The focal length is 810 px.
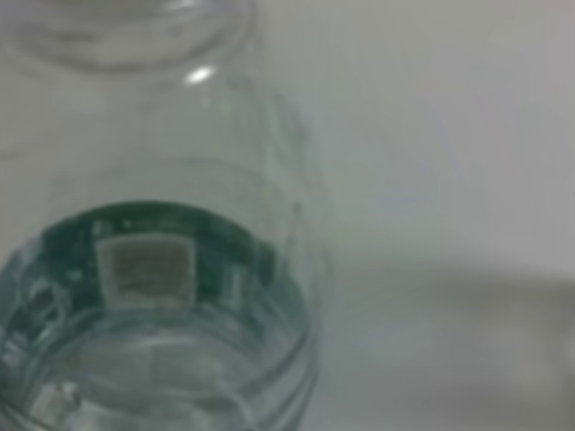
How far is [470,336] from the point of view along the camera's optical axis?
21.4 centimetres

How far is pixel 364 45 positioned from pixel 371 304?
12.4cm

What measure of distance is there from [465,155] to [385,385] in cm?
9.6

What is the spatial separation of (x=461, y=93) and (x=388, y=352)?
0.119m

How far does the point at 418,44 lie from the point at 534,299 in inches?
4.79

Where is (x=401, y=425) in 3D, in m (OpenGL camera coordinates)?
(0.027, -0.050, -0.191)

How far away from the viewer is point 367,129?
269mm

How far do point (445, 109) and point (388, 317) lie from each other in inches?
3.81

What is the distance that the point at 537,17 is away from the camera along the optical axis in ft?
1.085

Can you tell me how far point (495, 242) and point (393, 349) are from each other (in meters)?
0.053

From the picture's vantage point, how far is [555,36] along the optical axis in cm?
32.3

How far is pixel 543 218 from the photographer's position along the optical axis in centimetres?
24.9

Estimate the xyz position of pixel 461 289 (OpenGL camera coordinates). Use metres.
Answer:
(0.048, -0.021, -0.225)

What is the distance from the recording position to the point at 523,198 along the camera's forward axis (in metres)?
0.254

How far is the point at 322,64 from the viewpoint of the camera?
11.50 inches

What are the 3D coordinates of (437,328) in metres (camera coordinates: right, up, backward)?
(0.039, -0.030, -0.214)

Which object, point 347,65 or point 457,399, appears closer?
point 457,399

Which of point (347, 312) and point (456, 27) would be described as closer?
point (347, 312)

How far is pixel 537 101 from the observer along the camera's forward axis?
0.291 m

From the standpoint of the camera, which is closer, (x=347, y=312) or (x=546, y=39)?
(x=347, y=312)

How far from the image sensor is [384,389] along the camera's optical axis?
19.8 centimetres
